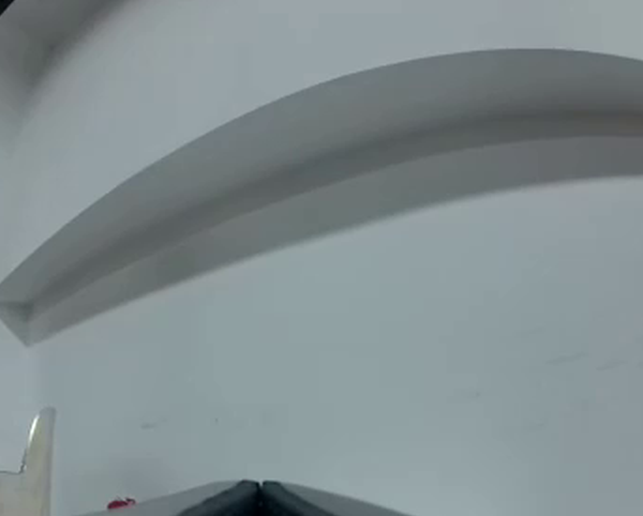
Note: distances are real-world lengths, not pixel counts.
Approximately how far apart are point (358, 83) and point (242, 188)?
0.291 meters

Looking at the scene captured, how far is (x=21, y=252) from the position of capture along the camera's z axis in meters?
0.497

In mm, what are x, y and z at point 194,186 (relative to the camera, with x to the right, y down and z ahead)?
(-242, -150, 533)

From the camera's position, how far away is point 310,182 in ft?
1.839

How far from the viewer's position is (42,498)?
10.0 cm

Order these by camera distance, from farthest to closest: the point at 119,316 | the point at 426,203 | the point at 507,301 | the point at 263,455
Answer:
the point at 119,316
the point at 426,203
the point at 507,301
the point at 263,455

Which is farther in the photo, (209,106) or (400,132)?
(400,132)

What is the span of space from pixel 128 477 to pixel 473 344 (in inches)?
29.01

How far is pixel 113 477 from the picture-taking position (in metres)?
0.402

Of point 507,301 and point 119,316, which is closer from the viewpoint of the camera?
point 507,301

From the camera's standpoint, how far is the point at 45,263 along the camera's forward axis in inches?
21.14

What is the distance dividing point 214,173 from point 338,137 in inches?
9.21

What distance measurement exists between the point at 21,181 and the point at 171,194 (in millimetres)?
670

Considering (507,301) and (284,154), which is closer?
(507,301)

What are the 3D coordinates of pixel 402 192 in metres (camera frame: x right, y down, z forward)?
(0.141, -0.117, 0.519)

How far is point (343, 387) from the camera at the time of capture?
412 millimetres

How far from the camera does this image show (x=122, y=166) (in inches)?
18.18

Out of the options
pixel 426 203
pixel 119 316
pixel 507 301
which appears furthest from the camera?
pixel 119 316

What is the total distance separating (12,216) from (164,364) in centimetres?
72.7

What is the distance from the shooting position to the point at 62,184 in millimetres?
517

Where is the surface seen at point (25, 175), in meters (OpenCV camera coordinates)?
(-0.904, -0.343, 0.631)

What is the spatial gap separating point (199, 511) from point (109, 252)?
747 mm

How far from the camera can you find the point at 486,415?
364mm
